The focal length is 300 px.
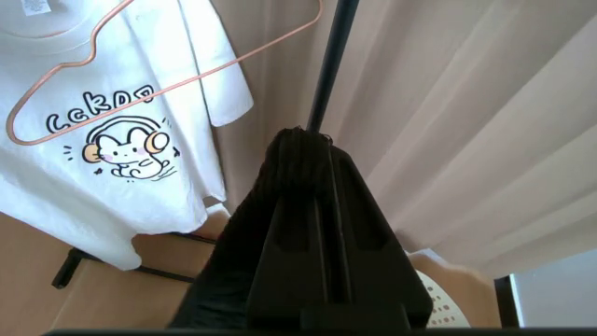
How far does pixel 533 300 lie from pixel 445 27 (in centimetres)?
115.6

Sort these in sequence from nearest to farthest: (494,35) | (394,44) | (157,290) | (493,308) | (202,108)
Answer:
(494,35)
(394,44)
(202,108)
(157,290)
(493,308)

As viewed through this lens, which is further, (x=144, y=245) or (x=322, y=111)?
(x=144, y=245)

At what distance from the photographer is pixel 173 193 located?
0.748m

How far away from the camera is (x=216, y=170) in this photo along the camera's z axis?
83.9 centimetres

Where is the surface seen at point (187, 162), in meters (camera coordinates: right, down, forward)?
(-0.260, -0.013, 0.717)

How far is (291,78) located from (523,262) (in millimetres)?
1137

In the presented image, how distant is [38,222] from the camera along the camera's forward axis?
0.552 meters

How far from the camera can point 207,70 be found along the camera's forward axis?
1.845 feet

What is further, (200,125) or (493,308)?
(493,308)

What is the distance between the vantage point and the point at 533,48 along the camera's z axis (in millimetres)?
476

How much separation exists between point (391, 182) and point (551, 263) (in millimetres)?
699

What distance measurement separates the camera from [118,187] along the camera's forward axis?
26.29 inches

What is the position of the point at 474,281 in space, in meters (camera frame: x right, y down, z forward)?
(0.769, 0.494, 1.320)

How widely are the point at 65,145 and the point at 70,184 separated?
0.378 ft

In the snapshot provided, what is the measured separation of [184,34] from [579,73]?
2.114ft

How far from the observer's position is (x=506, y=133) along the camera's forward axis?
625mm

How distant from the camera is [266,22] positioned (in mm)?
575

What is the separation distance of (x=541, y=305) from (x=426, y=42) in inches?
44.14

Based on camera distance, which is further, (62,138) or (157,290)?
(157,290)

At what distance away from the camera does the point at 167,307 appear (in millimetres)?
1087

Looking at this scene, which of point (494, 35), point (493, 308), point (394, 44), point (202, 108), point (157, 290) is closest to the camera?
point (494, 35)

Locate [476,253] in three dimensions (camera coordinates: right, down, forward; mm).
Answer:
(704, 337, 1197)
